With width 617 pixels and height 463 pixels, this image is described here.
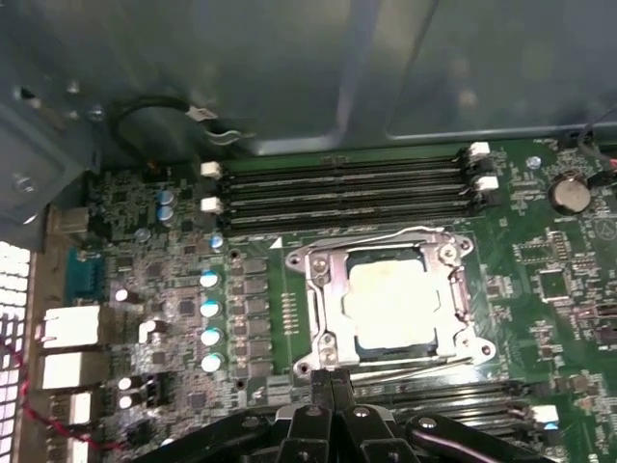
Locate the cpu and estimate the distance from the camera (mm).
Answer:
(394,302), 194 mm

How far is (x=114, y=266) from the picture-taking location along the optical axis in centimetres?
20.4

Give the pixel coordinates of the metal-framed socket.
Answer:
(323, 290)

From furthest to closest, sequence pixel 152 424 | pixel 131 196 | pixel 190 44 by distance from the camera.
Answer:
pixel 131 196, pixel 152 424, pixel 190 44

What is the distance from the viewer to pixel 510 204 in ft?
0.717

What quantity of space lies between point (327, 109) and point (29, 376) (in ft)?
0.584

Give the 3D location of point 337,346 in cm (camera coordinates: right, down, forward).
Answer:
(1.6, 5.5, 19.1)

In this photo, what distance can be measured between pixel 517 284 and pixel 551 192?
59mm

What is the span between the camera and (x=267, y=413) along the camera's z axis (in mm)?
186

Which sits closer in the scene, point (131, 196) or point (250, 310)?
point (250, 310)

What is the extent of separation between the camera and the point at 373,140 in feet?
0.725

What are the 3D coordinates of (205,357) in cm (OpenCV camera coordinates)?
(-5.1, 6.1, 19.2)

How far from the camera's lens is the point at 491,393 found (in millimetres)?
189

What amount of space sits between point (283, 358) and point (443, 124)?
15.3 centimetres

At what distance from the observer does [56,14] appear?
0.119 metres

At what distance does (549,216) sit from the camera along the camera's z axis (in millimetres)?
217

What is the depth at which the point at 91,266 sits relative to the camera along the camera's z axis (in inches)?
7.78

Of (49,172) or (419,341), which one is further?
(419,341)

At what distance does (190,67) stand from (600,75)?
0.188 metres
